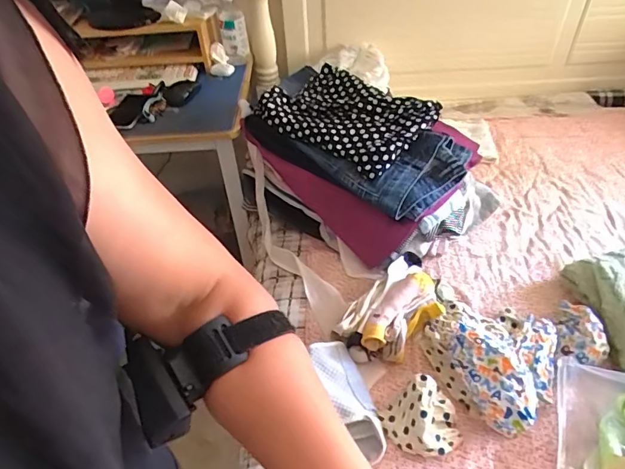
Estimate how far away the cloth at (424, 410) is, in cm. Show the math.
Opposite edges: (399, 393), (453, 449)
Physical size ≈ 12.2 cm
Size in the image = √((453 − 399)² + (449 − 393)²) = 78 px
Focal length ≈ 460 px
Distance = focal length × physical size / size in the image = 460 × 12.2 / 78 = 71.9 cm
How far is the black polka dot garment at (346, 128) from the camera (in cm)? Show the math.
Opposite edges: (273, 86), (404, 151)
Physical size ≈ 31.8 cm
Size in the image = √((404 − 273)² + (151 − 86)²) = 146 px
Distance = focal length × physical size / size in the image = 460 × 31.8 / 146 = 100.2 cm
